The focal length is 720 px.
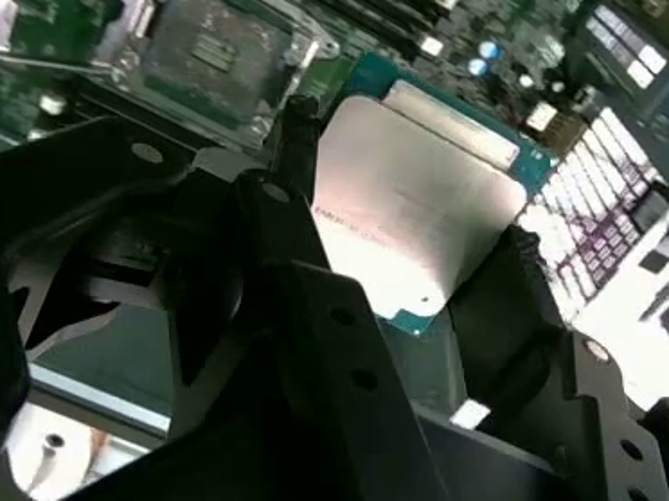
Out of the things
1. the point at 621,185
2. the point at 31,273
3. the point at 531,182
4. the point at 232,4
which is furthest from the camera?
the point at 232,4

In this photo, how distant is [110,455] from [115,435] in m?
0.03

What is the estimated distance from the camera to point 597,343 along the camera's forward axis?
12.1 cm

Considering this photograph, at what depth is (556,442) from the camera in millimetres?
98

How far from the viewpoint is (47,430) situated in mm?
489

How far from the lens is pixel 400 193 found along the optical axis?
0.14 meters

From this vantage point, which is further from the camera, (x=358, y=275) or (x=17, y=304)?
(x=358, y=275)

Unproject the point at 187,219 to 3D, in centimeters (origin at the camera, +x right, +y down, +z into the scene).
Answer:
(-2.1, -0.4, 10.4)

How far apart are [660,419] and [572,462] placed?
0.087 feet

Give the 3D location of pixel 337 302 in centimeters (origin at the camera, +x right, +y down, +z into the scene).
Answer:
(0.0, 0.6, 8.7)

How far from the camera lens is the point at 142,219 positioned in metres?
0.10

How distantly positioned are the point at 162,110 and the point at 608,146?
0.698ft

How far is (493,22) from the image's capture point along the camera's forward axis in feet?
1.08

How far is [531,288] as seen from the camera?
134 mm

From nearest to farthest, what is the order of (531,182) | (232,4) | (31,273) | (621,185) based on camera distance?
(31,273), (531,182), (621,185), (232,4)

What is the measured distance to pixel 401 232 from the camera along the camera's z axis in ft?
0.48

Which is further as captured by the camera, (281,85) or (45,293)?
(281,85)

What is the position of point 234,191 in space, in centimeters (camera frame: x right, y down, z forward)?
(-1.5, -0.9, 10.9)

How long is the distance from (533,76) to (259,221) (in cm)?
27.4

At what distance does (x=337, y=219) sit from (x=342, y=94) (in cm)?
2.6

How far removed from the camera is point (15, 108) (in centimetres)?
36.6

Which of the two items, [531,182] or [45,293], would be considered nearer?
[45,293]

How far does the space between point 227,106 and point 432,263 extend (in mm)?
229
